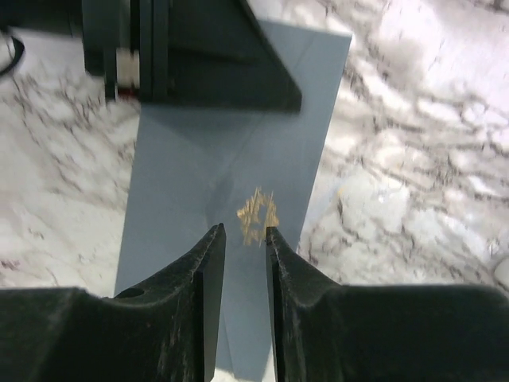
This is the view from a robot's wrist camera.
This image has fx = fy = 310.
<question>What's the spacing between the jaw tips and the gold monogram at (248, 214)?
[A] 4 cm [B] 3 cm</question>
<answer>[A] 4 cm</answer>
